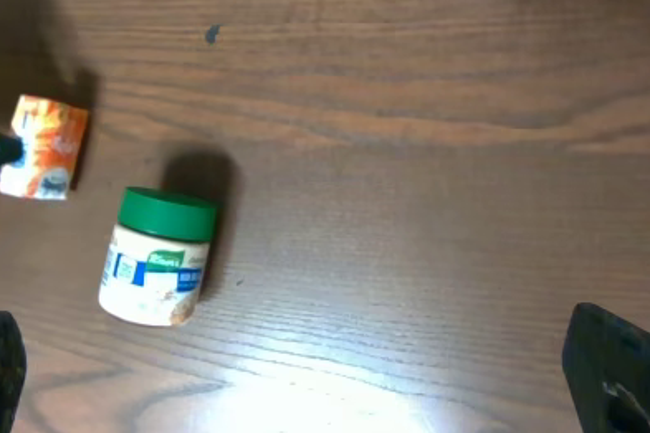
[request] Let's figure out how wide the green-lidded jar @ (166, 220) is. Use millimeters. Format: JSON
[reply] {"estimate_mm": 63}
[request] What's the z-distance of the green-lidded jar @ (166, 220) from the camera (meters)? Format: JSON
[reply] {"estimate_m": 0.35}
